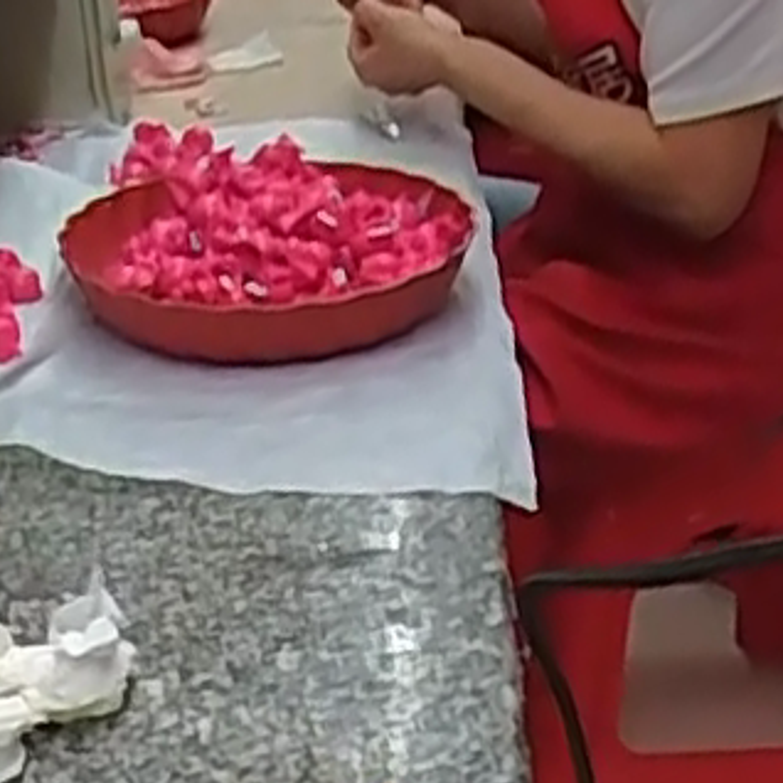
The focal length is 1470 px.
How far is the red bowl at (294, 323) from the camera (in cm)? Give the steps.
Endpoints: (61, 258), (474, 213)
Physical size ≈ 25.3 cm
Apparent size = √((474 - 61)² + (258 - 213)²) = 415 px
Depth = focal length · physical size / apparent size = 1470 · 25.3 / 415 = 89.6 cm
